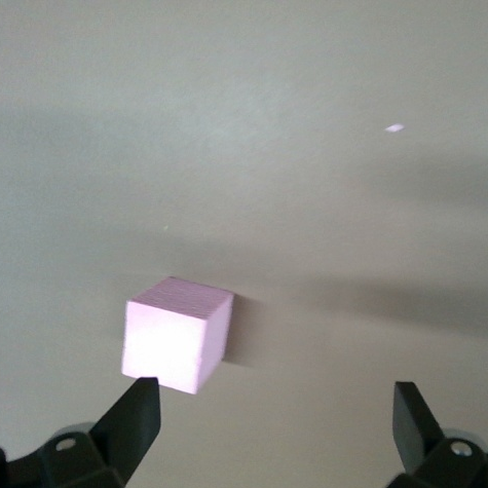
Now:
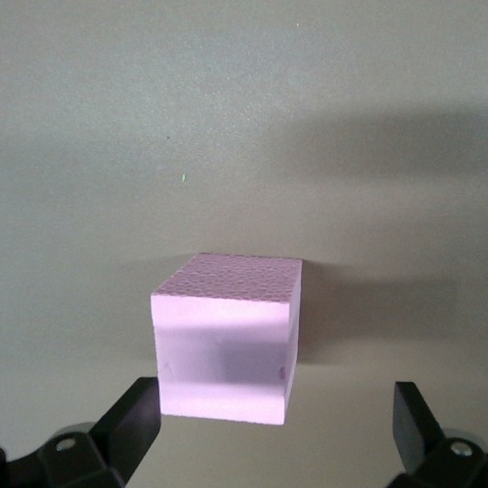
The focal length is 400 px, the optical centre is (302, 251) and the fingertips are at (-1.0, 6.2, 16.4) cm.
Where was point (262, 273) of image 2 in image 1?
[201, 298]
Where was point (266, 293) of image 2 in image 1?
[195, 312]
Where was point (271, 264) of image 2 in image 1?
[211, 293]
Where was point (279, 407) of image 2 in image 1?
[191, 383]
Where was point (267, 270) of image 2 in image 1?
[205, 296]
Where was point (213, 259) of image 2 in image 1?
[176, 282]
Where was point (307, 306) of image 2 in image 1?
[234, 324]
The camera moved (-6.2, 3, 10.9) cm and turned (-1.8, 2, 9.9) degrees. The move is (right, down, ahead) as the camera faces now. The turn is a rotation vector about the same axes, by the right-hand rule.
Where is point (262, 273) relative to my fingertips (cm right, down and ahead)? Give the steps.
Same point in image 1: (201, 298)
Lens distortion: small
With the camera's turn undone = (201, 298) rotated by (1.8, -2, -9.9) degrees = (195, 304)
Parallax in x = 195 - 262 = -67 px
Pixels from centre = 195 - 302 = -107 px
Depth = (focal length * move right - pixels from centre * move ahead) / parallax = (400 * (-6.2) - (-107) * 10.9) / (-67) = (-2480 - (-1166.3)) / (-67) = -1313.7 / (-67) = 19.6 cm
Right of the camera = (x - centre x) * depth / focal length = (262 - 302) * 19.6 / 400 = -2.0 cm
Down from the camera = (y - centre y) * depth / focal length = (273 - 251) * 19.6 / 400 = 1.1 cm
From the fingertips = (right, down, depth) - fingertips = (-2.0, 1.1, 19.6) - (-1.0, 6.2, 16.4) = (-1.0, -5.1, 3.2) cm
Between the fingers? no
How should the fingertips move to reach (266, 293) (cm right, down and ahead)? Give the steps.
Same point in image 1: (195, 312)
Lens distortion: small
With the camera's turn undone = (195, 312) rotated by (1.8, -2, -9.9) degrees = (192, 319)
Parallax in x = 192 - 266 = -74 px
Pixels from centre = 192 - 302 = -110 px
Depth = (focal length * move right - pixels from centre * move ahead) / parallax = (400 * (-6.2) - (-110) * 10.9) / (-74) = (-2480 - (-1199)) / (-74) = -1281 / (-74) = 17.3 cm
Right of the camera = (x - centre x) * depth / focal length = (266 - 302) * 17.3 / 400 = -1.6 cm
Down from the camera = (y - centre y) * depth / focal length = (293 - 251) * 17.3 / 400 = 1.8 cm
From the fingertips = (right, down, depth) - fingertips = (-1.6, 1.8, 17.3) - (-1.0, 6.2, 16.4) = (-0.6, -4.4, 0.9) cm
Between the fingers? no
